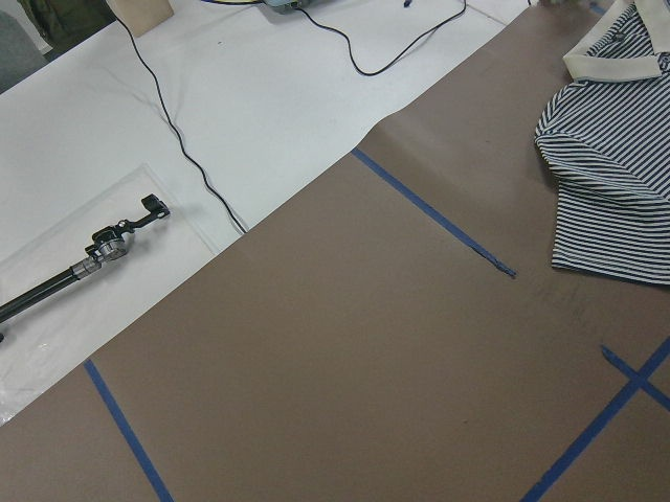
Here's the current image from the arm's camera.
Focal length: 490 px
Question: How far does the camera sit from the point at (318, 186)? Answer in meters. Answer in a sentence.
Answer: I'd say 0.606 m.

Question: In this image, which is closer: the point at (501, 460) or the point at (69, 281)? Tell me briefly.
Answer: The point at (501, 460).

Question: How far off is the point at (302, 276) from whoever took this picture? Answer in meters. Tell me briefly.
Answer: Approximately 0.553 m.

